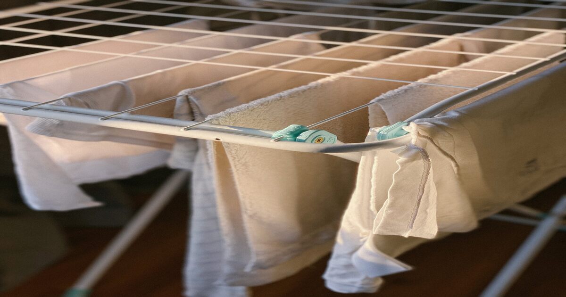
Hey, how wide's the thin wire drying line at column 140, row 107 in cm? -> Roughly 0.3cm.
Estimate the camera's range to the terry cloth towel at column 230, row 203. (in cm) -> Roughly 88.6cm.
